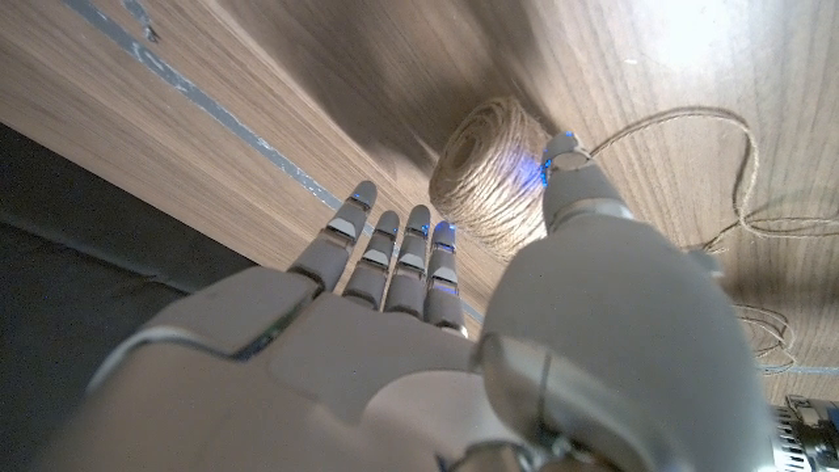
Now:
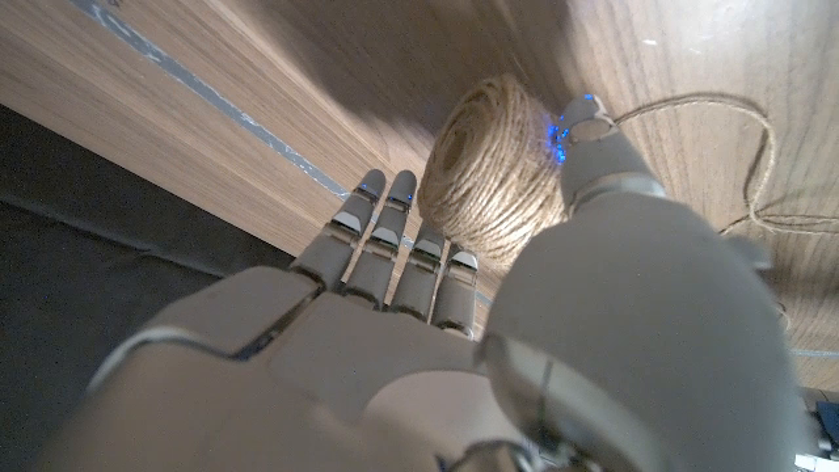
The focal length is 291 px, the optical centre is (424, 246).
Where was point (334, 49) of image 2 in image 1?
[350, 76]
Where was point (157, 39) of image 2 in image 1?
[188, 72]
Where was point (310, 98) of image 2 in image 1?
[324, 122]
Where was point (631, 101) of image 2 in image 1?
[618, 115]
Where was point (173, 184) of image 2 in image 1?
[183, 211]
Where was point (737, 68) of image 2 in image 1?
[709, 83]
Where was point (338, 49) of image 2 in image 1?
[354, 76]
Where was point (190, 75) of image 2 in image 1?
[214, 104]
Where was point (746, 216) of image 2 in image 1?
[736, 223]
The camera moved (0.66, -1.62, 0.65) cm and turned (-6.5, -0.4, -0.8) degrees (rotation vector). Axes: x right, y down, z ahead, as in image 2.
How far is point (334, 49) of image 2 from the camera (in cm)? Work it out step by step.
Match in image 1: (350, 76)
Lens distortion: small, but non-square pixels can throw off triangulation
Depth ~ 15.8 cm
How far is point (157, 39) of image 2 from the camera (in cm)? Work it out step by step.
Match in image 1: (188, 72)
Lens distortion: small, but non-square pixels can throw off triangulation
Depth ~ 18.2 cm
